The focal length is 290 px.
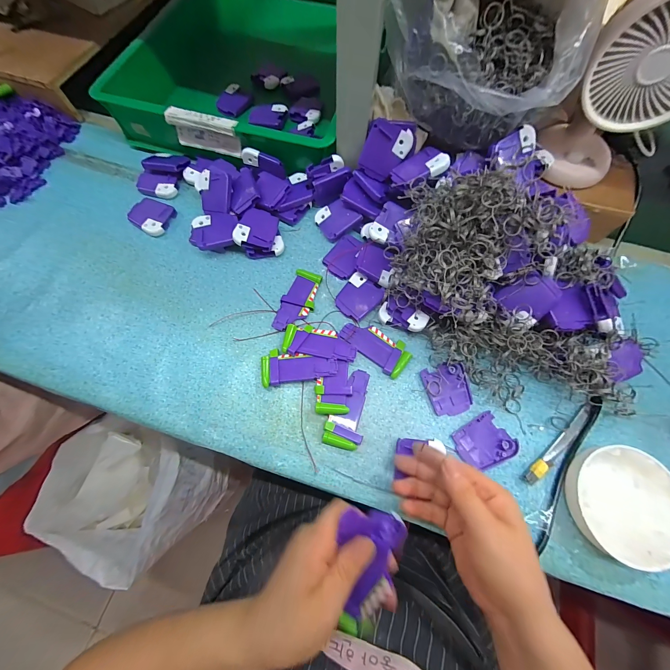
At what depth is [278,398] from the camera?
1.123 ft

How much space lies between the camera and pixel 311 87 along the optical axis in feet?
1.699

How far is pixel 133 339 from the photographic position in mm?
363

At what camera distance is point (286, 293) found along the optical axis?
38.8 cm

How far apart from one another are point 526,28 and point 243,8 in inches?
24.46

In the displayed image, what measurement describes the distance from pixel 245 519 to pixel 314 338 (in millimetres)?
309

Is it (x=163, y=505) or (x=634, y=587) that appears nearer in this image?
(x=634, y=587)

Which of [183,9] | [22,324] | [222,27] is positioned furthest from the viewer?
[222,27]

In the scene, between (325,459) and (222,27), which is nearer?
(325,459)

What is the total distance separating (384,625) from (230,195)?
0.523 m

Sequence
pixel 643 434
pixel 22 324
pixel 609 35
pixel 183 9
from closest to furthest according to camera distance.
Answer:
pixel 609 35, pixel 643 434, pixel 22 324, pixel 183 9

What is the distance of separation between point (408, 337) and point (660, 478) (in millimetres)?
289

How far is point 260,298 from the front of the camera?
38.4 cm

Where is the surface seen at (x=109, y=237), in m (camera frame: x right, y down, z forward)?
(-0.319, -0.137, 0.407)

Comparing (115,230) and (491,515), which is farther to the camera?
(115,230)

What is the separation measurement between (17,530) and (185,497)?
1.031 feet

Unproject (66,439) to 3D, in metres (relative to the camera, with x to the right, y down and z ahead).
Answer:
(-0.569, 0.222, 0.610)

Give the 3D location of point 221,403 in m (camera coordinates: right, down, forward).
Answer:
(-0.134, 0.081, 0.340)

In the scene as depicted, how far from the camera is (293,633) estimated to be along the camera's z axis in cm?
20.3

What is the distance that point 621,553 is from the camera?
0.893ft

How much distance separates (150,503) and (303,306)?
1.785 ft

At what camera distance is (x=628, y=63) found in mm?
272

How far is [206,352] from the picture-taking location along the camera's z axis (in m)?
0.359
